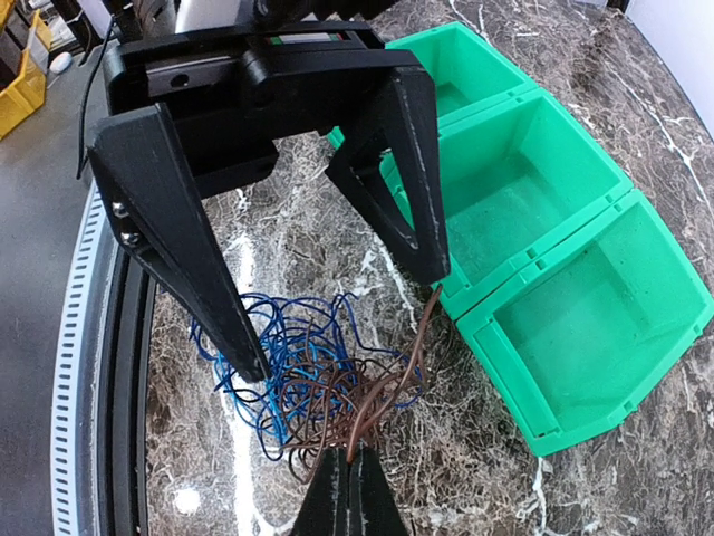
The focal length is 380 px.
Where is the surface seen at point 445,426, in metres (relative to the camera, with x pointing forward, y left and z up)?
(0.269, -0.075, -0.119)

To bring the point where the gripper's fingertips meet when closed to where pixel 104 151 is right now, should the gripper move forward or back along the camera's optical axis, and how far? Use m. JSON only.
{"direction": "back", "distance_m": 0.018}

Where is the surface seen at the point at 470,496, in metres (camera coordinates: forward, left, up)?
(0.246, -0.094, -0.173)

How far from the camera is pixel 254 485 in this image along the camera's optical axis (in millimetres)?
264

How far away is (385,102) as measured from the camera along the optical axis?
0.129m

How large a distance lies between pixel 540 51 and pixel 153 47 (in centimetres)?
50.8

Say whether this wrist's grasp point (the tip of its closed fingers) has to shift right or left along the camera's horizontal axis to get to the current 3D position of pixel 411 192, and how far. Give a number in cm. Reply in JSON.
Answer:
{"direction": "right", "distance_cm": 2.2}

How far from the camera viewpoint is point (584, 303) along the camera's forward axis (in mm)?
287

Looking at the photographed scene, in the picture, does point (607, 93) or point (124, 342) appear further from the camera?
point (607, 93)

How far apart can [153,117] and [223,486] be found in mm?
286

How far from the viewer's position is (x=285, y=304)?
31.7 cm

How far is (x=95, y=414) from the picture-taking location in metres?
0.291

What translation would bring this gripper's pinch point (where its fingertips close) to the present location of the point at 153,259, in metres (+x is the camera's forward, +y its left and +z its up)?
(0.023, 0.065, 0.055)

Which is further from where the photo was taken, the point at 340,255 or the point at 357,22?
the point at 340,255

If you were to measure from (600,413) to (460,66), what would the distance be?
349 millimetres

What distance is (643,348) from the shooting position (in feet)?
0.798

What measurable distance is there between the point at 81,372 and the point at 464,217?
396 millimetres

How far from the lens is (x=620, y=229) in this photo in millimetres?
266

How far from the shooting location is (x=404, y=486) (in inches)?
10.03

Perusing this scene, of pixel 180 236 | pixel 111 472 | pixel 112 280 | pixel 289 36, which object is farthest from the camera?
pixel 112 280

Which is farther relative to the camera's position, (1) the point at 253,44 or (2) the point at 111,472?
(2) the point at 111,472

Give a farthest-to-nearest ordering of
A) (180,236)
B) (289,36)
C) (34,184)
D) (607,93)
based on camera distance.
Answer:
1. (34,184)
2. (607,93)
3. (289,36)
4. (180,236)

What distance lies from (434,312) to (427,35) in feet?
0.865

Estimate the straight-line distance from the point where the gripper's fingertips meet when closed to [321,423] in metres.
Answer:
0.194

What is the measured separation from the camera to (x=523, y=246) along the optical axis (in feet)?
1.025

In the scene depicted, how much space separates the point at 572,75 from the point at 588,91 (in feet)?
0.102

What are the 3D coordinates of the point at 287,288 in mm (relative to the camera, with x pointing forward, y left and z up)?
(322, 50, -17)
